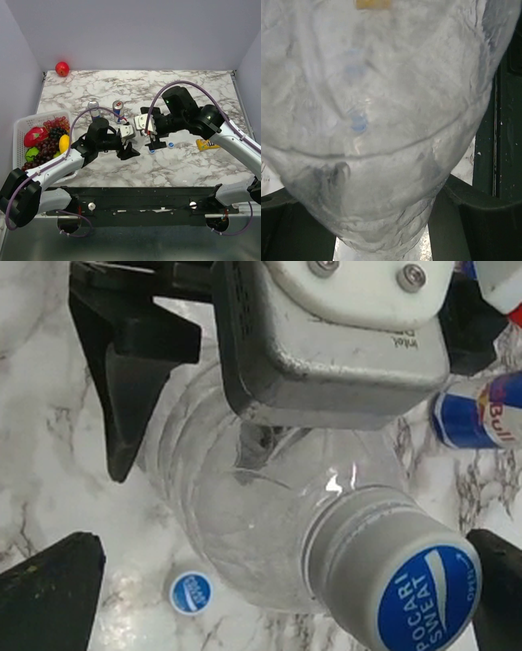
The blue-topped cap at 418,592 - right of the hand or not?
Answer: Yep.
